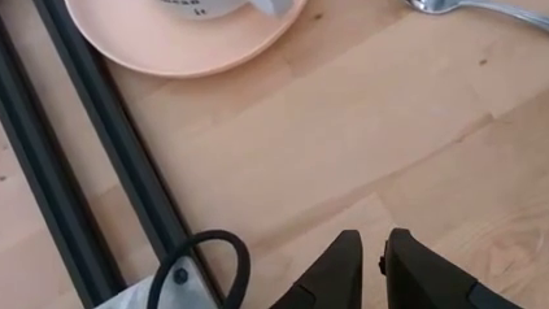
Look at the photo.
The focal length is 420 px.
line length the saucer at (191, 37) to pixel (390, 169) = 16.7 cm.
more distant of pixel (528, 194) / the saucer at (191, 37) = The saucer at (191, 37).
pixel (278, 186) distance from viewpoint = 27.8 cm.
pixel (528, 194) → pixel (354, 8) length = 17.0 cm.
